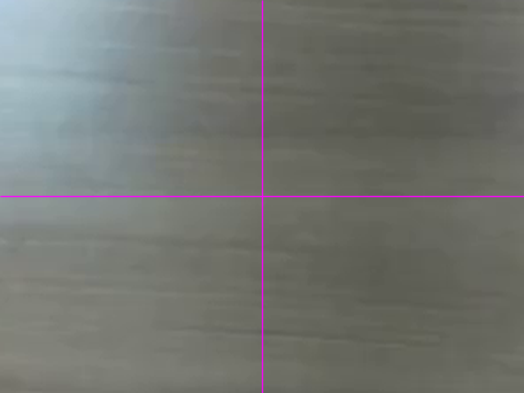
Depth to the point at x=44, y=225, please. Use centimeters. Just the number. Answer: 55
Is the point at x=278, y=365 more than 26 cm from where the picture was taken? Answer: Yes.
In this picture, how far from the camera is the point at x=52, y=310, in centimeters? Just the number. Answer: 55
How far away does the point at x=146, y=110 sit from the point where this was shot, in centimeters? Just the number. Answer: 55
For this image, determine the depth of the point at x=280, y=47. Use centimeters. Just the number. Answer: 55
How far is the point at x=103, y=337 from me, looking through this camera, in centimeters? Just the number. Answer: 56
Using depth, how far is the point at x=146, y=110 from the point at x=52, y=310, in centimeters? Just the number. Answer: 11
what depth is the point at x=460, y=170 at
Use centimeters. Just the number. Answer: 56
